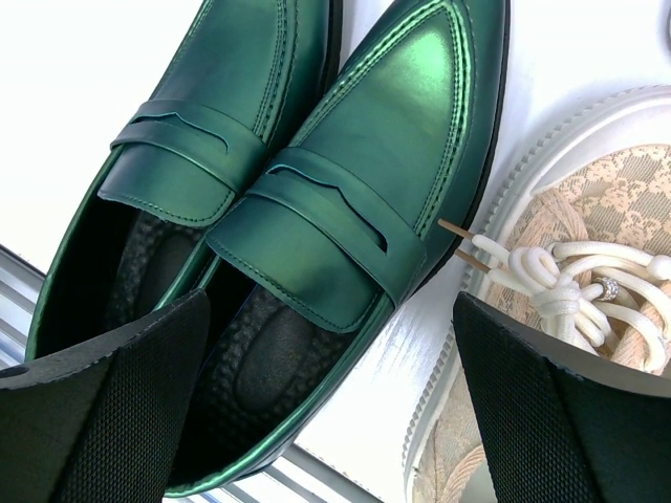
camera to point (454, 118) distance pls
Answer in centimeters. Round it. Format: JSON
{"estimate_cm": 19}
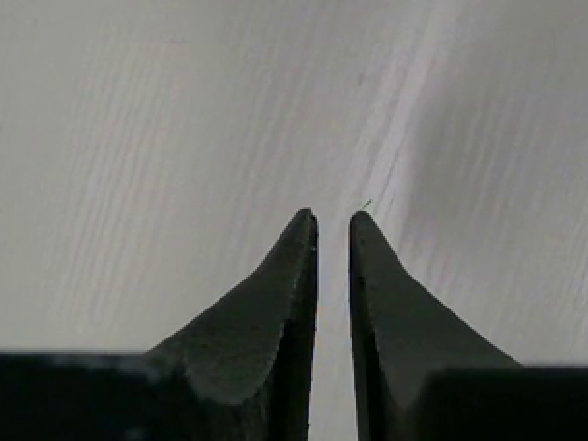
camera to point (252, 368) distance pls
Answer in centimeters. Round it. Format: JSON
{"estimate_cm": 8}
